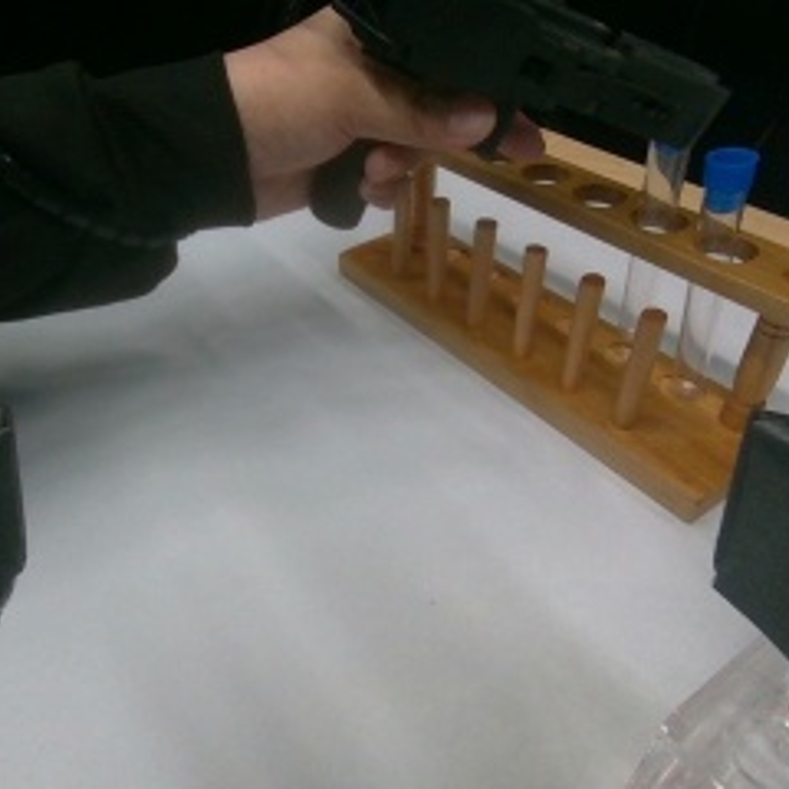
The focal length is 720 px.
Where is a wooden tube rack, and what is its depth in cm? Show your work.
Position in the image: (583, 369)
Edge pixels: (439, 160), (768, 396)
Span in the image = √((768 − 439)² + (396 − 160)²) = 405 px
Physical span ≈ 18.5 cm
Distance = focal length × physical span / span in the image = 720 × 18.5 / 405 = 32.9 cm
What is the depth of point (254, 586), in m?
0.27
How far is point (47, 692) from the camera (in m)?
0.24
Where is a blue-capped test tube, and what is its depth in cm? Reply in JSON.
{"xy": [728, 166], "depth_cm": 25.2}
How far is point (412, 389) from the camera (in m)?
0.35
